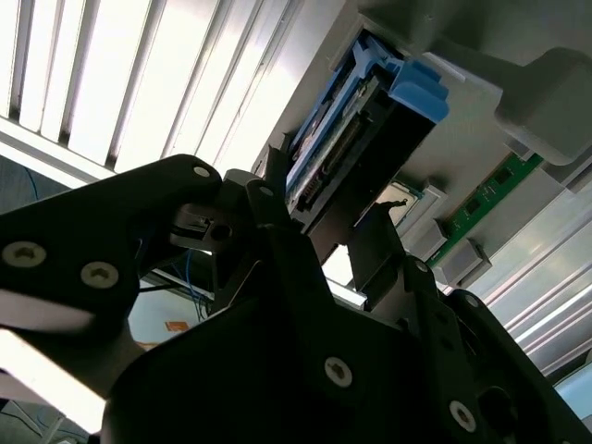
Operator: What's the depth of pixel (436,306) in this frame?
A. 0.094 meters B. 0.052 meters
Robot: A
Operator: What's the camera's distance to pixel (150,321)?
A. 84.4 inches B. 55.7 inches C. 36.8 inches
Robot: B
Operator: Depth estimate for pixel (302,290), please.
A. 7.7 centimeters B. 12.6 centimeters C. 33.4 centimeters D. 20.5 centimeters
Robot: A
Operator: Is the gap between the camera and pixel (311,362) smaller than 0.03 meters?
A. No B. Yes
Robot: A
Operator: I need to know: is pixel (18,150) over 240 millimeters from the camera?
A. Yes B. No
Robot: A
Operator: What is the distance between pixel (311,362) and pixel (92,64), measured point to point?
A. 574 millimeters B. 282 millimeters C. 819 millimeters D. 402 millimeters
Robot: B
